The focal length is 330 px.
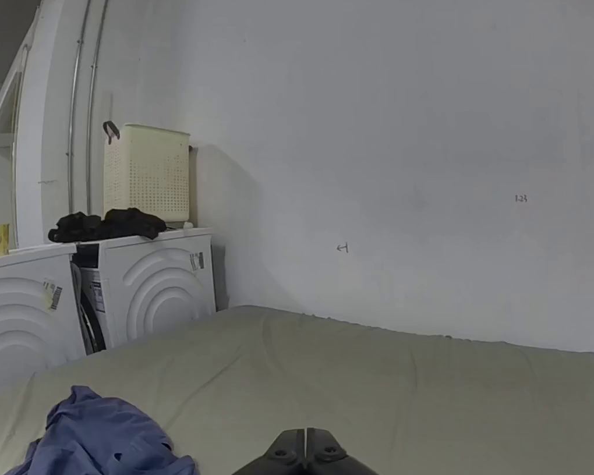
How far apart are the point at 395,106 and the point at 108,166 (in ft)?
4.179

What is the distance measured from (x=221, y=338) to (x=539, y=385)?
36.03 inches

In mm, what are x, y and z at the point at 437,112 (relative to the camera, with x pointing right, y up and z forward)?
(480, 451, 1050)

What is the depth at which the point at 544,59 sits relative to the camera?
822 millimetres

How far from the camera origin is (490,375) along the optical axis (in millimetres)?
673

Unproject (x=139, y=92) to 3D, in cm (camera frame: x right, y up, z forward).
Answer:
(-106.9, 103.4, 200.9)

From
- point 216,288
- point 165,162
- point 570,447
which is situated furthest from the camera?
point 216,288

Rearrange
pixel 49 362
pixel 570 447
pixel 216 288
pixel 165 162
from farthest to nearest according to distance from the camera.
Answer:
1. pixel 216 288
2. pixel 165 162
3. pixel 49 362
4. pixel 570 447

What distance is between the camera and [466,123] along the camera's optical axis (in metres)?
0.999

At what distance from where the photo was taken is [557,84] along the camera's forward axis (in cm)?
80.9

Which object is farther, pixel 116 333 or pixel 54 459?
pixel 116 333

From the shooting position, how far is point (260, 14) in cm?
143.2

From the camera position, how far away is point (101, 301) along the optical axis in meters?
1.016

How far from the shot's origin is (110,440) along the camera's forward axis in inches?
17.05

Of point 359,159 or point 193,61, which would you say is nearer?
point 359,159

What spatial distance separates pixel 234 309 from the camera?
132.0cm

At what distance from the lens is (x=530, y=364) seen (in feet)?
2.297

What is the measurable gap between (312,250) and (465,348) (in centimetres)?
70.9

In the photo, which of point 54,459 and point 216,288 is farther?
point 216,288

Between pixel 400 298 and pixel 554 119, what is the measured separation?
845 millimetres

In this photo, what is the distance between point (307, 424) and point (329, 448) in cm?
52.0

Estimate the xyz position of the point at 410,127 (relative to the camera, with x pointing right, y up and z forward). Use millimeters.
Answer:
(395, 404, 1106)

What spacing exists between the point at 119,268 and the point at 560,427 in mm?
1330
